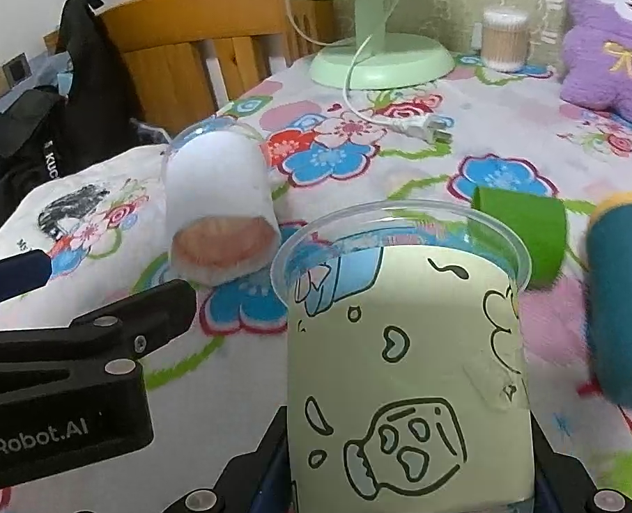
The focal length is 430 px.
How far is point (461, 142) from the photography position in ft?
1.093

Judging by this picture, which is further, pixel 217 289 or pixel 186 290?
pixel 217 289

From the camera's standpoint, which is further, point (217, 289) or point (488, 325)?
point (217, 289)

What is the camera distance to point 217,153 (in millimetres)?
247

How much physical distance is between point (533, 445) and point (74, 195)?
2.128ft

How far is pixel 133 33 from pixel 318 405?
3.124ft

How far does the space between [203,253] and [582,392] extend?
0.215 m

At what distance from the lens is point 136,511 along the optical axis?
0.546 feet

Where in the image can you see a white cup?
(218, 196)

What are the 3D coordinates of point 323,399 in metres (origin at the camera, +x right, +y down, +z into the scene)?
(0.001, 0.029, 0.084)

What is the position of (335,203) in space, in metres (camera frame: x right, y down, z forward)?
(0.013, -0.037, 0.297)

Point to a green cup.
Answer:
(522,231)

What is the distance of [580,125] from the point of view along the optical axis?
338mm

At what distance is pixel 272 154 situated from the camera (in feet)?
1.195

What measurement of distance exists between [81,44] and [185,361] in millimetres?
816

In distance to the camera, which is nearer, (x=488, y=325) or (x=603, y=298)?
(x=488, y=325)

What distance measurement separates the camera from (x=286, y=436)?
0.318ft

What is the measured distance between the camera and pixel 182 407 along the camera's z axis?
20.4 centimetres

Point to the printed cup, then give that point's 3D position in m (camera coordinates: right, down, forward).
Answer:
[407, 370], at (0.017, 0.022, 0.079)

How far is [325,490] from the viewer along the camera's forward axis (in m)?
0.075
